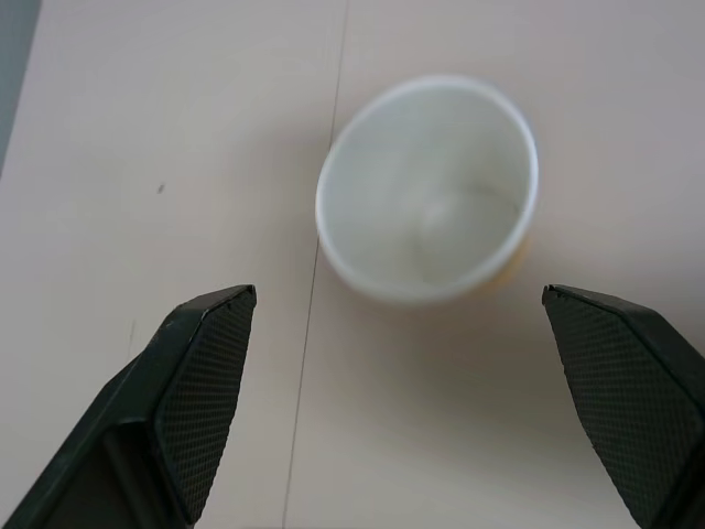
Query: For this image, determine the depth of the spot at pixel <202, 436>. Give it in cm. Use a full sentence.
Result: Relative to the camera, the spot at pixel <202, 436> sits at a depth of 7.1 centimetres.
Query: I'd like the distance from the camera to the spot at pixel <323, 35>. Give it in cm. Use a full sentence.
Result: Relative to the camera, the spot at pixel <323, 35> sits at a depth of 28.8 centimetres.
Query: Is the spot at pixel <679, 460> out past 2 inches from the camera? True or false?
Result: True.
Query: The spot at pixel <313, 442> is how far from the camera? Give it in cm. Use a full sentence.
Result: From the lens, the spot at pixel <313, 442> is about 24.4 centimetres away.
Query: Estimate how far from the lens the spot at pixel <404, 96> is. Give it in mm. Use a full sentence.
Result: Looking through the camera, the spot at pixel <404, 96> is about 159 millimetres away.
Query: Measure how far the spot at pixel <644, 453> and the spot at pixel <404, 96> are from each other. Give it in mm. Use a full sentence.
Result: Taking depth into account, the spot at pixel <644, 453> and the spot at pixel <404, 96> are 133 millimetres apart.
